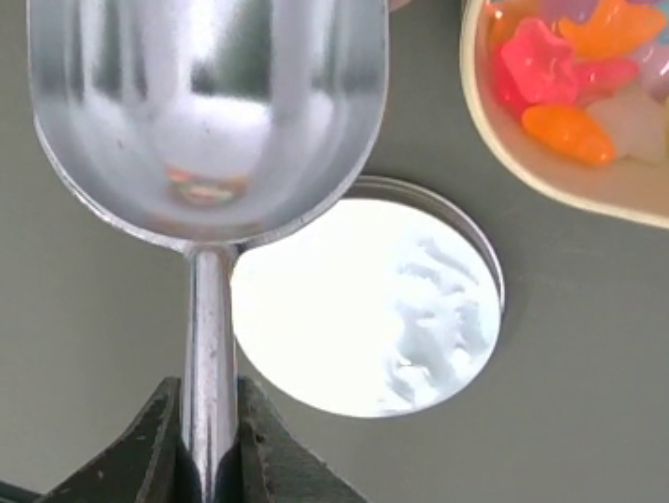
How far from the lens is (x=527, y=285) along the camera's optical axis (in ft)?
0.76

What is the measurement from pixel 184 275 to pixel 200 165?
0.463ft

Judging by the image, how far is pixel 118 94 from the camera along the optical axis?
10.7 cm

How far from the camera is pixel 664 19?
7.00 inches

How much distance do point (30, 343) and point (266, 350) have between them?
9.9 centimetres

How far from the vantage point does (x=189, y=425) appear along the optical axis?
105mm

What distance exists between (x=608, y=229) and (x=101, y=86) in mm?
159

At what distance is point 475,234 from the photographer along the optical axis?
0.22 metres

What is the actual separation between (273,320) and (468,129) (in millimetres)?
84

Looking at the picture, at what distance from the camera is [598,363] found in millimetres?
244

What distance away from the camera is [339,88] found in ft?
0.39

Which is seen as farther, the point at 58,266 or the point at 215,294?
the point at 58,266

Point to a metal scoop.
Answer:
(204, 40)

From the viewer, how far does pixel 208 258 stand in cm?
11.4

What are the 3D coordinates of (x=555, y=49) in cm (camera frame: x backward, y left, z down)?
(-17.7, -4.9, -4.6)

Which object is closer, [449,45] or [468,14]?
[468,14]

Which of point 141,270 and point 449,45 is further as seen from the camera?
point 141,270

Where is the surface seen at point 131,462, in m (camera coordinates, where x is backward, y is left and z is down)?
(-0.094, 0.027, 0.028)
